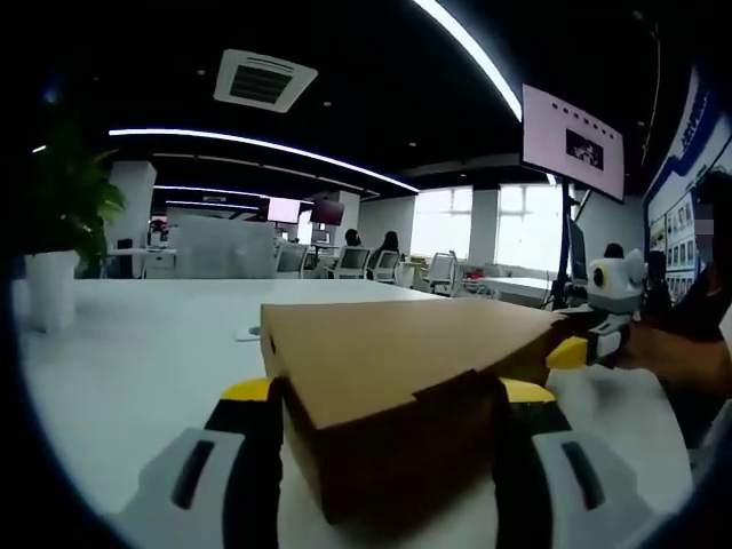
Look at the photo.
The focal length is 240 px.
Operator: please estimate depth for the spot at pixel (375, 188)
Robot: 562.7 centimeters
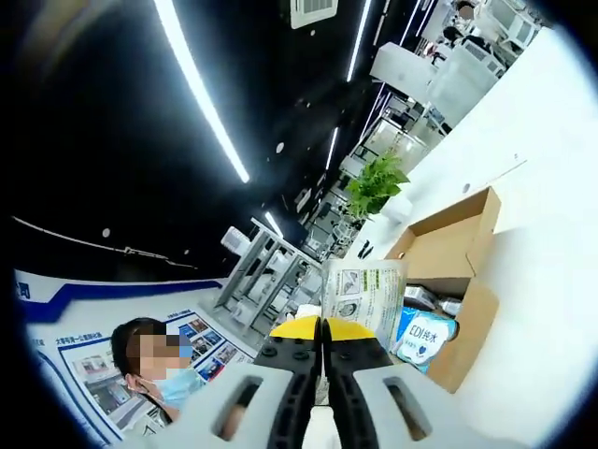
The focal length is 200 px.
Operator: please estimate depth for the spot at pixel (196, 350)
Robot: 131.0 centimeters
